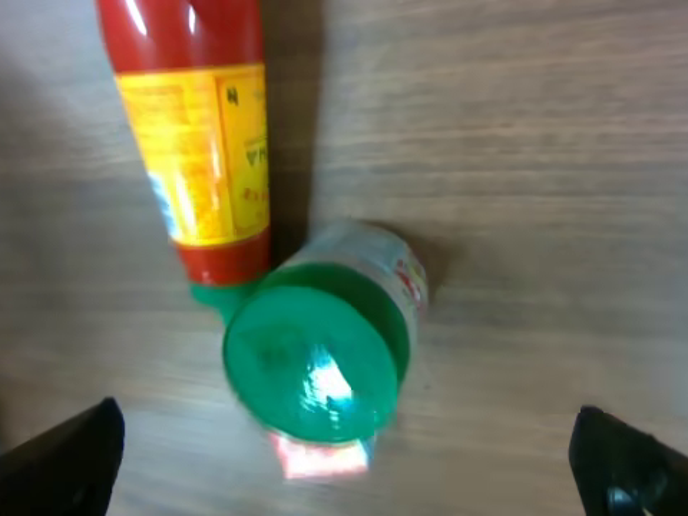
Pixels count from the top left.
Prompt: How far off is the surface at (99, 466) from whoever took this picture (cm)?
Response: Approximately 8.7 cm

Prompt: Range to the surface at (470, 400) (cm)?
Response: Approximately 24.4 cm

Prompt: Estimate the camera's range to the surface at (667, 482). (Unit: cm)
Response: Approximately 6.7 cm

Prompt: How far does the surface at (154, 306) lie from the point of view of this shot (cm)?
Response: Approximately 28.3 cm

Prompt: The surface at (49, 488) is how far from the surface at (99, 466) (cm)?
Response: Approximately 1.4 cm

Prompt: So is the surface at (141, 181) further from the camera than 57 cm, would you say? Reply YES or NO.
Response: NO

